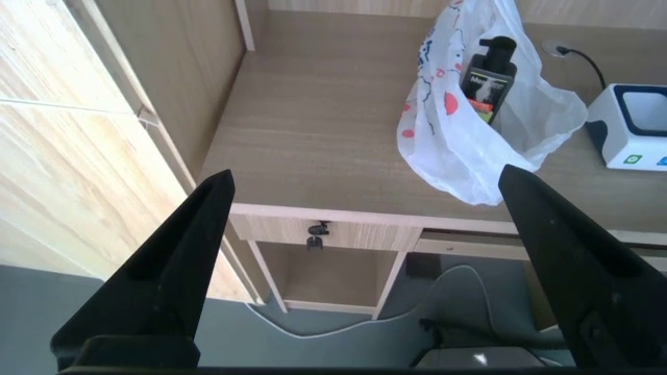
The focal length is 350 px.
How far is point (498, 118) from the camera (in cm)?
53.7
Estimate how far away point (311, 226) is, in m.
0.487
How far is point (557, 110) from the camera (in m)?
0.490
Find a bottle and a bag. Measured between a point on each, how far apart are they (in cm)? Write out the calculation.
Bottle: at (492, 71), depth ≈ 45.1 cm
Bag: at (456, 152), depth ≈ 42.3 cm
Difference across the image ≈ 12.5 cm
Depth difference = 45.1 - 42.3 = 2.8 cm
Total distance = √(difference across the image² + depth difference²) = √(12.5² + 2.8²) = 12.8 cm
